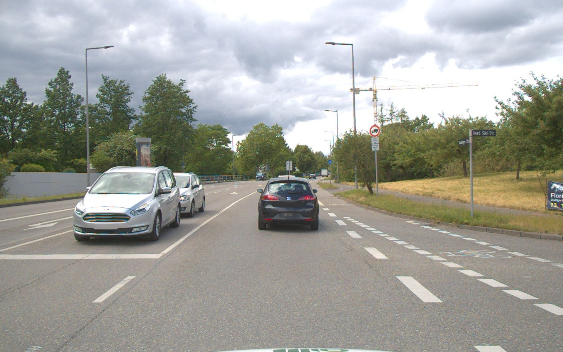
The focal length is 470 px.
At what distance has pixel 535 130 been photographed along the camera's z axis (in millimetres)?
22444

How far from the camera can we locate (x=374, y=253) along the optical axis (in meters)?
9.41

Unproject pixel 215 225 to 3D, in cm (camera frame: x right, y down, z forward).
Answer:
(-217, 151, 1446)

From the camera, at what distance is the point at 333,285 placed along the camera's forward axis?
6.72m

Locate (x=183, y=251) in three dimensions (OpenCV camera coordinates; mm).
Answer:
(-2070, 1500, 9501)

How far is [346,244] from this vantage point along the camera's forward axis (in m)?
10.7

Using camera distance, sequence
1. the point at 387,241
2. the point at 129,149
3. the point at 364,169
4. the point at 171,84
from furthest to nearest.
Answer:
the point at 171,84 > the point at 129,149 > the point at 364,169 > the point at 387,241

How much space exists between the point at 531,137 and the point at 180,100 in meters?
54.0

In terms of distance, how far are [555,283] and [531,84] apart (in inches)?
758

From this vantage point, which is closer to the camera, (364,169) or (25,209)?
(25,209)

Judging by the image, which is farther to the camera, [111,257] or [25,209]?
[25,209]

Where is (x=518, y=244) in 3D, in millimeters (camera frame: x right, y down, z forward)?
(5347, 1570, 10906)

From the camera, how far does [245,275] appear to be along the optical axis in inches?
287

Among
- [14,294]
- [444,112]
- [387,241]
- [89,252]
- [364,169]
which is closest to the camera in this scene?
[14,294]

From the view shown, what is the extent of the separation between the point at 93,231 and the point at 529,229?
11.0 m

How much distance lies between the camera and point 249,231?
13083 millimetres

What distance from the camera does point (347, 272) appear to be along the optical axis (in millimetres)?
7607

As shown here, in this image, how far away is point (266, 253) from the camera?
939 centimetres

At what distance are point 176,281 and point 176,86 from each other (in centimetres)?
7139

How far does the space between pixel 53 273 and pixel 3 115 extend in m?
79.1

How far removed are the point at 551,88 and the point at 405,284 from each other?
19.7m

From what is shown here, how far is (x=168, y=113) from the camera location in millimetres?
71778
